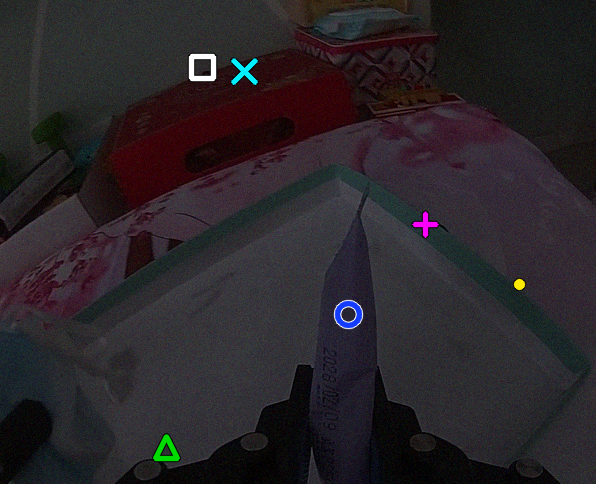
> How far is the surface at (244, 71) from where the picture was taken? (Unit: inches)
I'd estimate 20.8 in.
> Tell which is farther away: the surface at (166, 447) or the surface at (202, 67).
The surface at (202, 67) is further.
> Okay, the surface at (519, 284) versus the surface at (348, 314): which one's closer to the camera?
That's the surface at (348, 314).
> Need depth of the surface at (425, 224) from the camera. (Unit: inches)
Close to 8.2 in.
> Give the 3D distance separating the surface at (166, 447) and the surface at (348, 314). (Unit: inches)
Just about 6.2 in.
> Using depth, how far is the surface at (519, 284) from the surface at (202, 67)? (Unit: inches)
They're about 25.0 in apart.
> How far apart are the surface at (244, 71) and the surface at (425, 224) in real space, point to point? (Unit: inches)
About 17.8 in apart.
